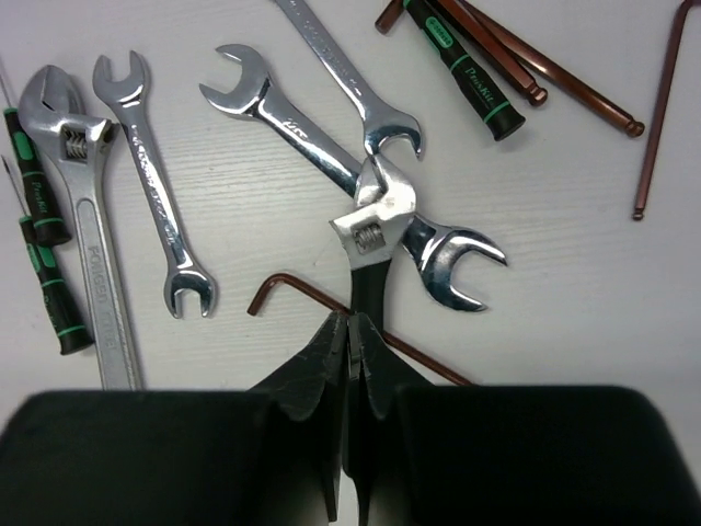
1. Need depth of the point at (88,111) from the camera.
11.3in
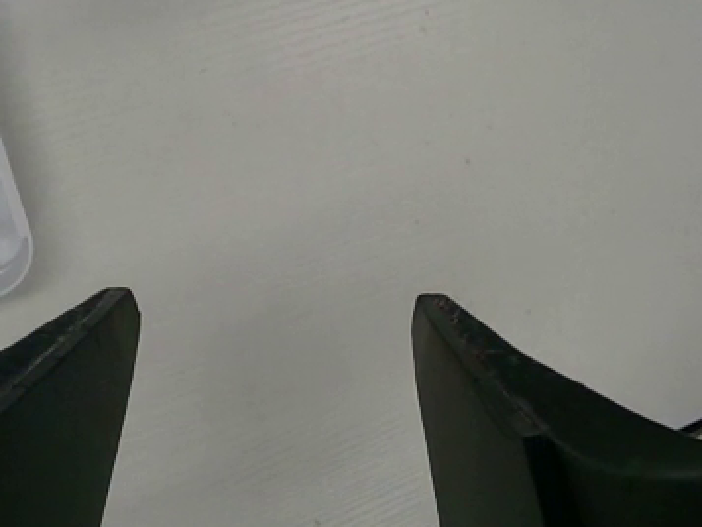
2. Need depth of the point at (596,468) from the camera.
2.5in
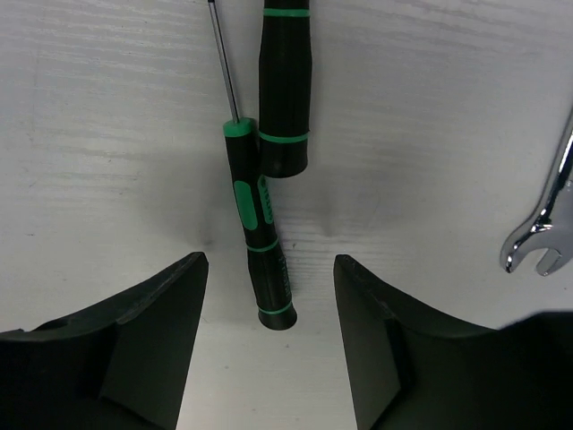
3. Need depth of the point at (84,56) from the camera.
4.2in
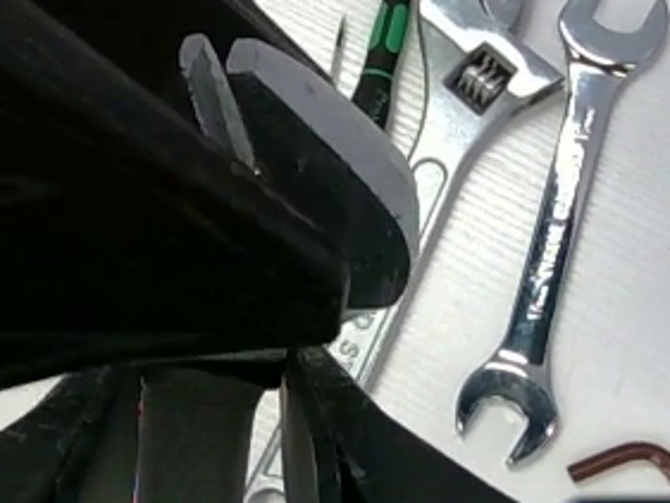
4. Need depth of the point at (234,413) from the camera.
5.2in
